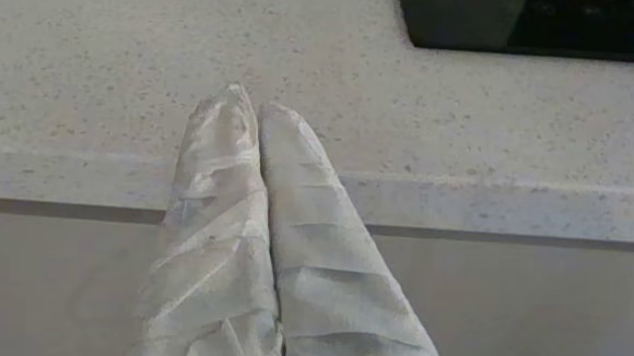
Is the spot at <523, 40> less than 1000 mm out from the lens?
Yes.
The spot at <9, 37> or the spot at <421, 291>, farther from camera?
spot at <421, 291>
Less than 300 mm between the lens and the spot at <570, 320>?
No.
